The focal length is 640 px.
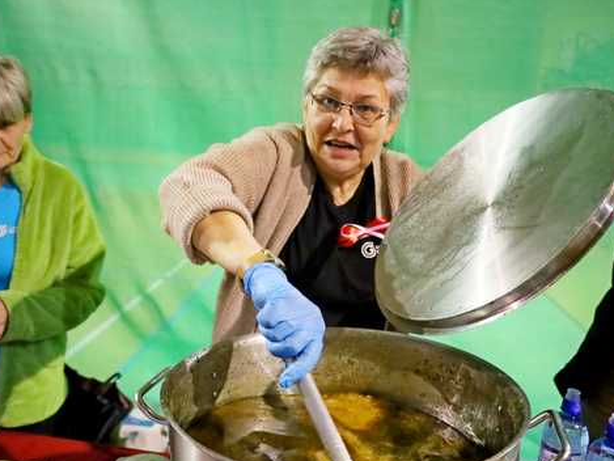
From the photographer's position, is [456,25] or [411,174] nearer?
[411,174]

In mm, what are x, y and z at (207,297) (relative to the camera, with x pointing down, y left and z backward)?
(244, 360, -2302)

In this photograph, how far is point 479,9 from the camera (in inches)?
75.4

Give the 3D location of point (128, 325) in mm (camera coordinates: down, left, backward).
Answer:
(350, 657, -2335)

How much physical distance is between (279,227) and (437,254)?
0.45 metres

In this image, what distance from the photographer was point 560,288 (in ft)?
6.82

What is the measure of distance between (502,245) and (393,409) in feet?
1.16

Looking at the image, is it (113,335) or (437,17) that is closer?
(437,17)

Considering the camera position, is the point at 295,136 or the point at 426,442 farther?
the point at 295,136

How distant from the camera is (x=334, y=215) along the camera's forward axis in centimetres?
144

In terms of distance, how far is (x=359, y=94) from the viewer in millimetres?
1327

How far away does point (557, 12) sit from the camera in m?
1.88

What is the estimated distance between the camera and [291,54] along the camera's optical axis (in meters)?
2.04

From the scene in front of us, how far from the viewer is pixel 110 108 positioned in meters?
2.15

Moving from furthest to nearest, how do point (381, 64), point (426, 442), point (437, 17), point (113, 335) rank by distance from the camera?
1. point (113, 335)
2. point (437, 17)
3. point (381, 64)
4. point (426, 442)

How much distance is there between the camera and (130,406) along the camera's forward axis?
2138 millimetres

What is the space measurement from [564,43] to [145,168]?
1.38 m

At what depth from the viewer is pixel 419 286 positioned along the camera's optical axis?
3.30ft

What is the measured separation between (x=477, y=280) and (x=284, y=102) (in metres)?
1.33

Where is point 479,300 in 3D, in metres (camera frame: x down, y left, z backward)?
(0.09, -0.23, -0.87)

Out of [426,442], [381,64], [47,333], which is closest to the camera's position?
[426,442]

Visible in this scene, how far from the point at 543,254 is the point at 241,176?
25.7 inches

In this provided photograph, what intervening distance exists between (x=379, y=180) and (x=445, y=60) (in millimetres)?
690
